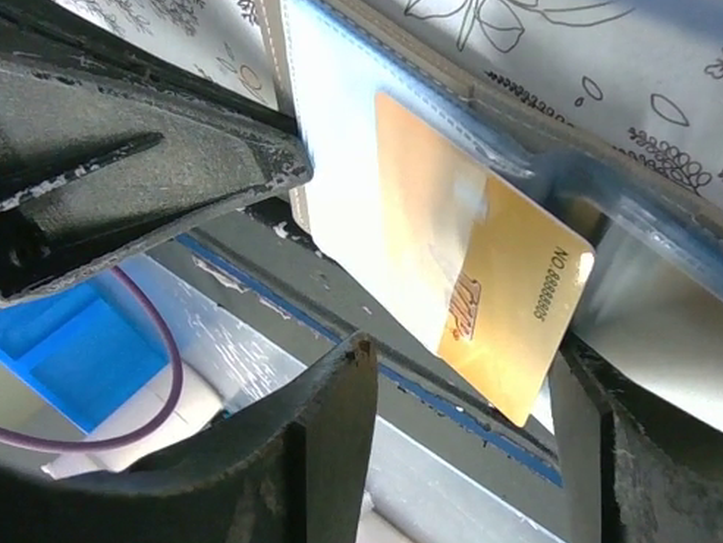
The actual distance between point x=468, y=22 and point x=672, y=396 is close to 8.8 centimeters.
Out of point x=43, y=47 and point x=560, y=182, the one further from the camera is point x=43, y=47.
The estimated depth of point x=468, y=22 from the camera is 10.8 centimeters.
